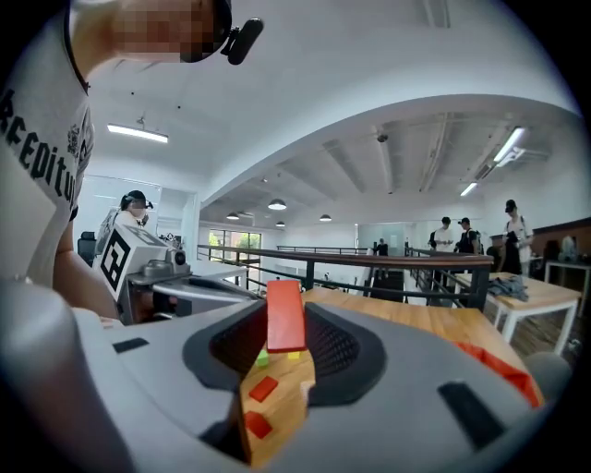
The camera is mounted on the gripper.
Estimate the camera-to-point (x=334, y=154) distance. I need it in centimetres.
roughly 340 centimeters
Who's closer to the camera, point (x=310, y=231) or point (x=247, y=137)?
point (x=247, y=137)
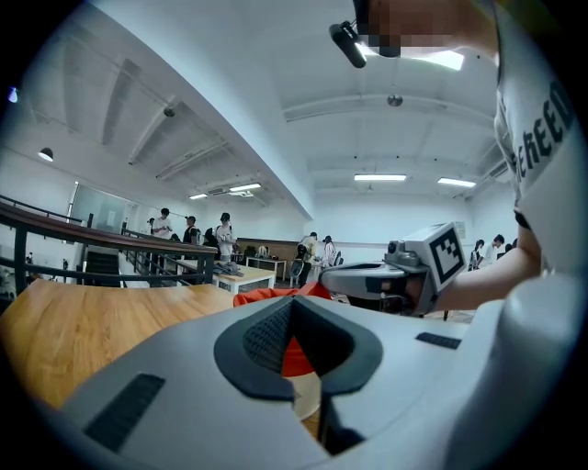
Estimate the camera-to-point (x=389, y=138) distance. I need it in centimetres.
roughly 231 centimeters
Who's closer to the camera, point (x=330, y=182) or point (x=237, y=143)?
point (x=237, y=143)
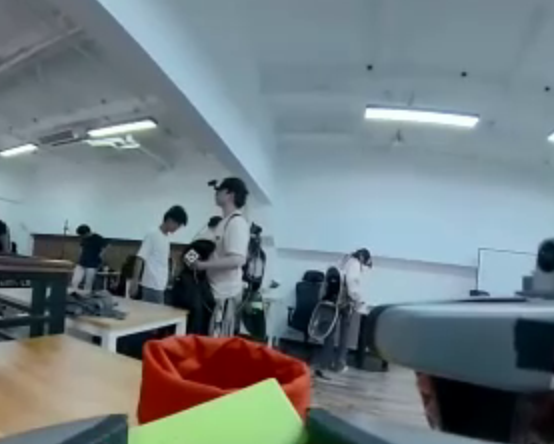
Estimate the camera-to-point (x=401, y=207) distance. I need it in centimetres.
roughly 460 centimeters
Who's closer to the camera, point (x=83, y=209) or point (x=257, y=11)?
point (x=257, y=11)
